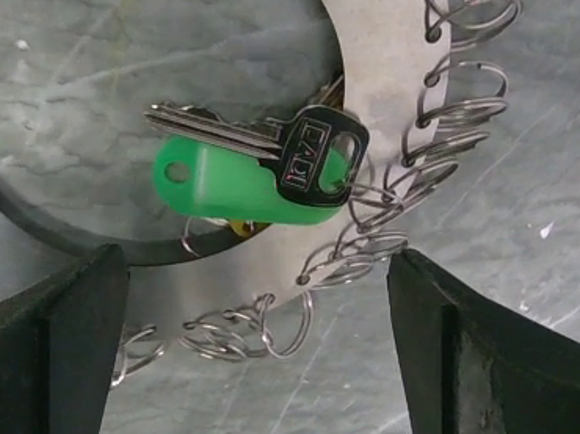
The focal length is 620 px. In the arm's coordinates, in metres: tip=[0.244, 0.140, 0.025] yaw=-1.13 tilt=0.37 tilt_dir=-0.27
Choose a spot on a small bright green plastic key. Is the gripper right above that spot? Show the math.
Small bright green plastic key: pixel (201, 179)
Spot straight below the gripper: (258, 226)
Error right in the image ~ -0.013 m
Error up in the image ~ 0.015 m
Image right, in the arm's axes = (cos(yaw), sin(yaw)) = (cos(-1.13), sin(-1.13)) = (0.427, -0.904)
Image up, in the arm's axes = (-sin(yaw), cos(yaw)) = (0.904, 0.427)
Move = error right * image right + error up * image up = -0.013 * (0.427, -0.904) + 0.015 * (0.904, 0.427) = (0.008, 0.018) m
Target = tip + move = (0.244, 0.140) + (0.008, 0.018) = (0.252, 0.158) m
Distance to move = sqrt(0.008**2 + 0.018**2) = 0.01970 m
Lined up (within 0.02 m)? 0.01970 < 0.02, so yes
